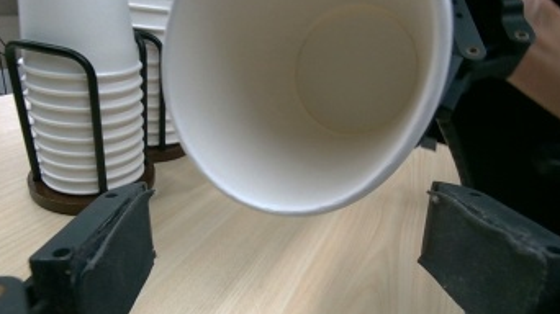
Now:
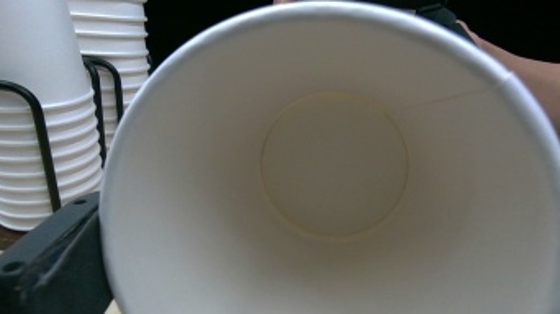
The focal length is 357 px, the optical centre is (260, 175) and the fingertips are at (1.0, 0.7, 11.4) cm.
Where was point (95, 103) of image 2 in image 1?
[142, 76]
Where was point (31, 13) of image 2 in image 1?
out of view
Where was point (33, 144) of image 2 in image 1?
[85, 111]
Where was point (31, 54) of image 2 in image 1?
[89, 23]
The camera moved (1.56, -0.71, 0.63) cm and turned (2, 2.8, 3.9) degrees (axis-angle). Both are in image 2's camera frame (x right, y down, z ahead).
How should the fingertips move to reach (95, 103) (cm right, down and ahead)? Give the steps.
In image 1: (142, 76)
Lens distortion: small
With the camera's turn undone = (142, 76) rotated by (-2, -2.8, -3.9) degrees = (117, 97)
Shift in x = 117 − 95 = 22 px
Pixels from centre = 117 − 260 = -143 px
Depth = (focal length × move right − pixels from centre × move ahead) ÷ shift = (357 × 1.56 − (-143) × 0.63) ÷ 22 = (556.92 − (-90.09)) ÷ 22 = 647.01 ÷ 22 = 29.4 cm
Right of the camera = (x − centre x) × depth ÷ focal length = (95 − 260) × 29.4 ÷ 357 = -13.6 cm
Down from the camera = (y − centre y) × depth ÷ focal length = (103 − 175) × 29.4 ÷ 357 = -5.9 cm
From the fingertips = (right, down, depth) − fingertips = (-13.6, -5.9, 29.4) − (1.0, 0.7, 11.4) = (-14.6, -6.6, 18.0) cm
Would closing now pinch that exact spot? no
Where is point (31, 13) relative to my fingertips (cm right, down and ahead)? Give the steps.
In image 1: out of view, so can't triangulate
Estimated depth ≈ 22.7 cm
Right of the camera ≈ -14.7 cm
Down from the camera ≈ -10.4 cm
From the fingertips = (right, down, depth) − fingertips = (-14.7, -10.4, 22.7) − (1.0, 0.7, 11.4) = (-15.7, -11.1, 11.3) cm
Would closing now pinch that exact spot? no
